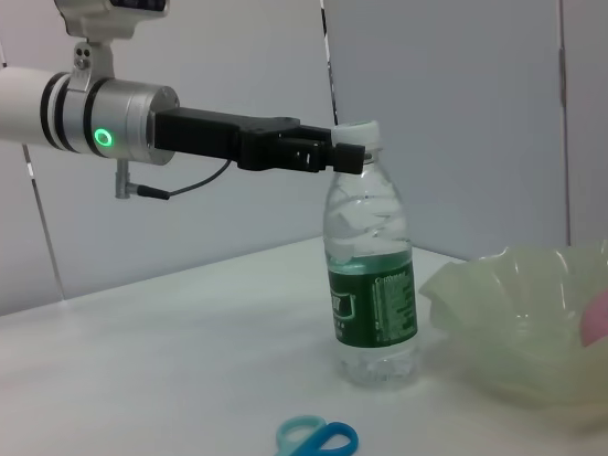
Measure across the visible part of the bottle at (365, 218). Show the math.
Actual size: about 17.8 cm
Edge pixels: (356, 124), (381, 384)
Size in pixels = sqrt((381 - 356)^2 + (384 - 124)^2) = 261 px
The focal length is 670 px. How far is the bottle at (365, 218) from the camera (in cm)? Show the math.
Depth = focal length * actual size / size in pixels = 670 * 17.8 / 261 = 45.7 cm
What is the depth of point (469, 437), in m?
0.398
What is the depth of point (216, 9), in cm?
82.8
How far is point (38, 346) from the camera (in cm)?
66.1
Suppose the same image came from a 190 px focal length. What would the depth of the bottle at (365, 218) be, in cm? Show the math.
Depth = focal length * actual size / size in pixels = 190 * 17.8 / 261 = 13.0 cm
